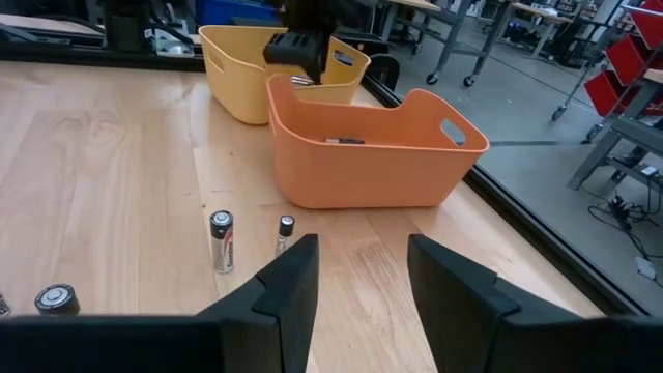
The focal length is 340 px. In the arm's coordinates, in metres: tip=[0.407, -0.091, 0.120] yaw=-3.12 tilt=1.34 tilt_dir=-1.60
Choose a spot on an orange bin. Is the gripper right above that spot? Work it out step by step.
Orange bin: pixel (399, 171)
Where the gripper would land: below the picture
Error right in the picture ≈ 0.058 m
Error up in the picture ≈ 0.168 m
Picture right, in the arm's axes = (cos(yaw), sin(yaw)) = (cos(-3.12), sin(-3.12)) = (-1.000, -0.022)
Picture up, in the arm's axes = (-sin(yaw), cos(yaw)) = (0.022, -1.000)
Move = error right * picture right + error up * picture up = 0.058 * (-1.000, -0.022) + 0.168 * (0.022, -1.000) = (-0.054, -0.169) m
Target = tip + move = (0.407, -0.091) + (-0.054, -0.169) = (0.353, -0.260) m
Length of the move = sqrt((-0.054)^2 + (-0.169)^2) = 0.177 m
Lined up (within 0.02 m)? 0.177 >= 0.02, so no
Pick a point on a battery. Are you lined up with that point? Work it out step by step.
Battery: pixel (222, 217)
Where the gripper would land: below the picture
Error right in the picture ≈ -0.070 m
Error up in the picture ≈ 0.087 m
Picture right, in the arm's axes = (cos(yaw), sin(yaw)) = (cos(-3.12), sin(-3.12)) = (-1.000, -0.022)
Picture up, in the arm's axes = (-sin(yaw), cos(yaw)) = (0.022, -1.000)
Move = error right * picture right + error up * picture up = -0.070 * (-1.000, -0.022) + 0.087 * (0.022, -1.000) = (0.072, -0.085) m
Target = tip + move = (0.407, -0.091) + (0.072, -0.085) = (0.479, -0.176) m
Length of the move = sqrt(0.072^2 + (-0.085)^2) = 0.111 m
Lined up (within 0.02 m)? 0.111 >= 0.02, so no
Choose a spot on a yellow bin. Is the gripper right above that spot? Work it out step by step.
Yellow bin: pixel (238, 70)
Where the gripper would land: below the picture
Error right in the picture ≈ -0.105 m
Error up in the picture ≈ 0.283 m
Picture right, in the arm's axes = (cos(yaw), sin(yaw)) = (cos(-3.12), sin(-3.12)) = (-1.000, -0.022)
Picture up, in the arm's axes = (-sin(yaw), cos(yaw)) = (0.022, -1.000)
Move = error right * picture right + error up * picture up = -0.105 * (-1.000, -0.022) + 0.283 * (0.022, -1.000) = (0.111, -0.281) m
Target = tip + move = (0.407, -0.091) + (0.111, -0.281) = (0.518, -0.372) m
Length of the move = sqrt(0.111^2 + (-0.281)^2) = 0.302 m
Lined up (within 0.02 m)? 0.302 >= 0.02, so no
